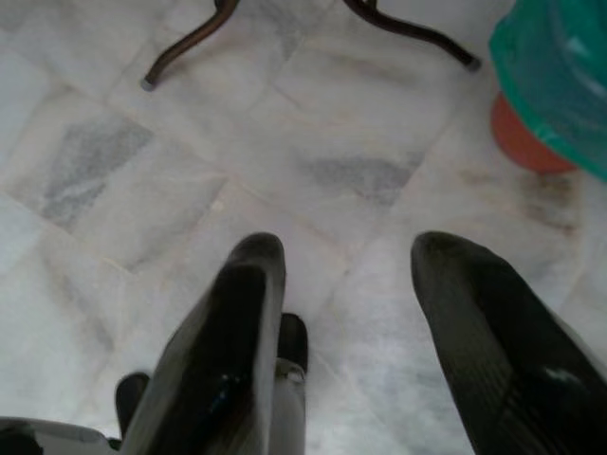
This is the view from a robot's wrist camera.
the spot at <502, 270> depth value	7.2 cm
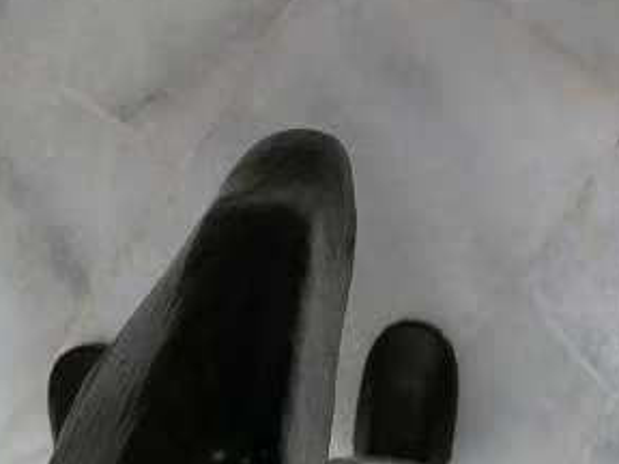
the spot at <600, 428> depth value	62.9 cm
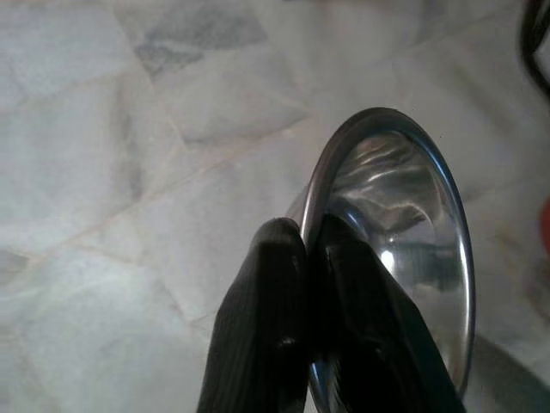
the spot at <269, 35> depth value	73.9 cm
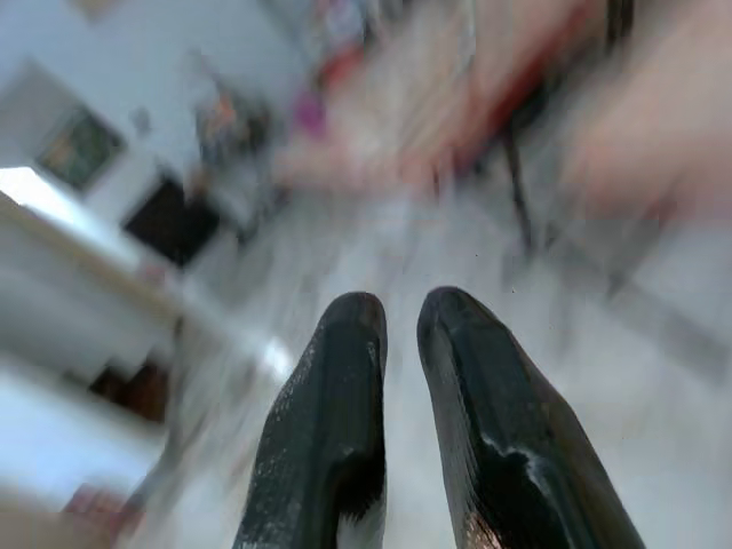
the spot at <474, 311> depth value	8.3 cm
